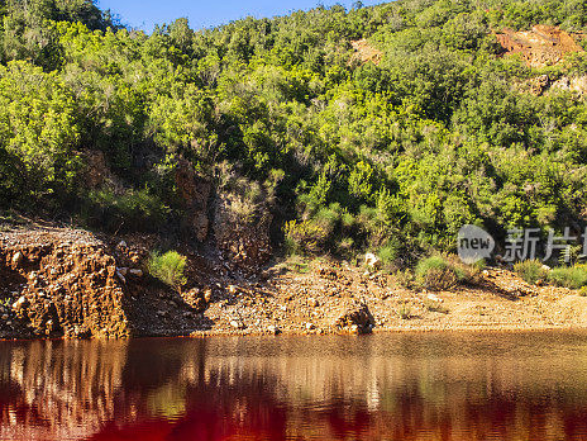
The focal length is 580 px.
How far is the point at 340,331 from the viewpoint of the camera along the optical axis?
2505 cm

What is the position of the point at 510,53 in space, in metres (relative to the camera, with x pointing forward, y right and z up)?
(61.74, 21.63, 16.73)

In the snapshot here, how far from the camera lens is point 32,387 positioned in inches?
469

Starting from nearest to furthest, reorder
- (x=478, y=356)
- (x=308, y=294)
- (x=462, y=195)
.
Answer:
1. (x=478, y=356)
2. (x=308, y=294)
3. (x=462, y=195)

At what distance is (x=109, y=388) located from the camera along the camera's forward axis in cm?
1214

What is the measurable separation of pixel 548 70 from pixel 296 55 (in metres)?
23.4

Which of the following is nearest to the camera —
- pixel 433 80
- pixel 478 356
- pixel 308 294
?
pixel 478 356

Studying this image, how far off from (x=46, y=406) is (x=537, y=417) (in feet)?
29.8

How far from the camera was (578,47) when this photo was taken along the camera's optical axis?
61306 millimetres

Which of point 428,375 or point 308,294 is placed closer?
point 428,375

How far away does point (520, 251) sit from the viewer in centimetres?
3872

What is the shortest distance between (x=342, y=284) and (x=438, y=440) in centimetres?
1959

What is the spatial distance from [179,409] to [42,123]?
18367 millimetres

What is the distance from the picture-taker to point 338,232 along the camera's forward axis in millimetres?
33374

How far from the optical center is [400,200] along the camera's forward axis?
35985mm

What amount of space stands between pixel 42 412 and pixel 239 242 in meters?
19.5

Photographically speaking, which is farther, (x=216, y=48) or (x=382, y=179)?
(x=216, y=48)

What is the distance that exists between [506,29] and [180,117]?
4781cm

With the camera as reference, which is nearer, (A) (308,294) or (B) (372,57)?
(A) (308,294)

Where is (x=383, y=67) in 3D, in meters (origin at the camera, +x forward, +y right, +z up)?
(54.01, 8.00, 13.76)

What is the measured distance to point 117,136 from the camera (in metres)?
28.4

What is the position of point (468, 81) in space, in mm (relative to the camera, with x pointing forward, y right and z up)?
(53160, 15159, 12107)

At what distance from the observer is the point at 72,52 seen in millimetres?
36778
